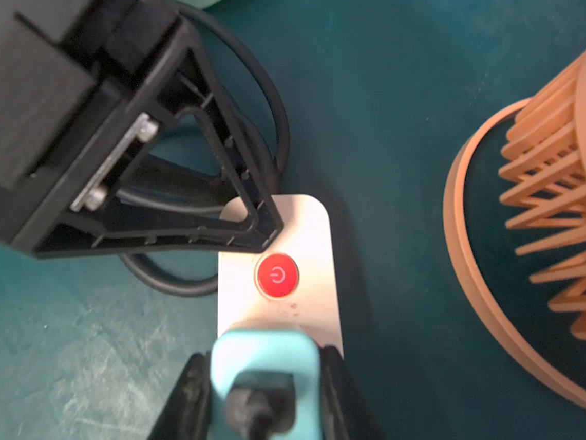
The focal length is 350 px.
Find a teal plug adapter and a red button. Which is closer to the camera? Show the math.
Teal plug adapter: pixel (264, 345), depth ≈ 8.3 cm
Red button: pixel (277, 274), depth ≈ 13.7 cm
Depths: 8.3 < 13.7
Closer: teal plug adapter
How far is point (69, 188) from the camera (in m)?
0.09
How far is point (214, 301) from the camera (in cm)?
16.6
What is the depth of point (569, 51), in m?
0.20
